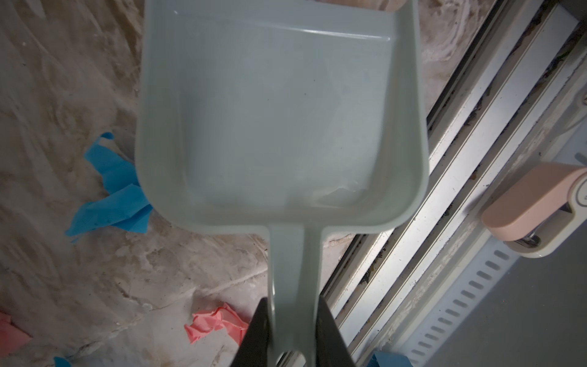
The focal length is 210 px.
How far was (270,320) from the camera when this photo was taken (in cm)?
8.0

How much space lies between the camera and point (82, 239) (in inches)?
6.44

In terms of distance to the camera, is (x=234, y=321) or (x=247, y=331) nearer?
(x=247, y=331)

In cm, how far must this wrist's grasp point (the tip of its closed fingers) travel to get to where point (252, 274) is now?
9.2

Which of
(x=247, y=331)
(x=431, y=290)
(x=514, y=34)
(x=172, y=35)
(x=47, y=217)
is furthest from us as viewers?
(x=431, y=290)

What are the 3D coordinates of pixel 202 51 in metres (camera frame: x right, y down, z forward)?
(-0.041, -0.063, 0.098)

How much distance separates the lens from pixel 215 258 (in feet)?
0.567

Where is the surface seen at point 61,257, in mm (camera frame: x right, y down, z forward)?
(-186, 48, 167)

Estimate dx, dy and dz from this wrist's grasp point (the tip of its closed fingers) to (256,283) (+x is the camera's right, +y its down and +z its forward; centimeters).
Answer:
(-2.8, 2.3, 8.8)

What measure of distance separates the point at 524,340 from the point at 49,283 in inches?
17.95

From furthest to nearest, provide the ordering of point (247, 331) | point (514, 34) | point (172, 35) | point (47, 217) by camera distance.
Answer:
1. point (47, 217)
2. point (514, 34)
3. point (172, 35)
4. point (247, 331)

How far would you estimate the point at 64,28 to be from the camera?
123 millimetres

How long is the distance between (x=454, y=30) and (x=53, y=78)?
0.837 ft

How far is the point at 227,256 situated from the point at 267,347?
4.30 inches

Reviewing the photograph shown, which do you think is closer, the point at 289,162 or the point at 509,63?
the point at 289,162

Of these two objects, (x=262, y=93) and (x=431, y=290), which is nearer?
(x=262, y=93)

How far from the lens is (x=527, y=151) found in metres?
0.153

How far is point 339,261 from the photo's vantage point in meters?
0.183

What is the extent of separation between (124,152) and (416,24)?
0.632 feet

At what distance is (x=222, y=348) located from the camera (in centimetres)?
20.4

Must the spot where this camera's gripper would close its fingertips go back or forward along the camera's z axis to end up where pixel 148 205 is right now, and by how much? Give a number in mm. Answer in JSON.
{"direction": "forward", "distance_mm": 54}

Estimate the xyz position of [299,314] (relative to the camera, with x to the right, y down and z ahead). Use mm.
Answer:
(4, 44, 80)

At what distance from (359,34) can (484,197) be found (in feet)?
0.508

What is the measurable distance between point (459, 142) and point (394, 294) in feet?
0.439

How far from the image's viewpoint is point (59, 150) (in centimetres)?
14.3

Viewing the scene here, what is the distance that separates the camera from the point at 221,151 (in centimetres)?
9.9

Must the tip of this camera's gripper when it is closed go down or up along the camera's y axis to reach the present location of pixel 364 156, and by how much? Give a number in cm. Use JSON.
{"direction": "up", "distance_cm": 6.9}
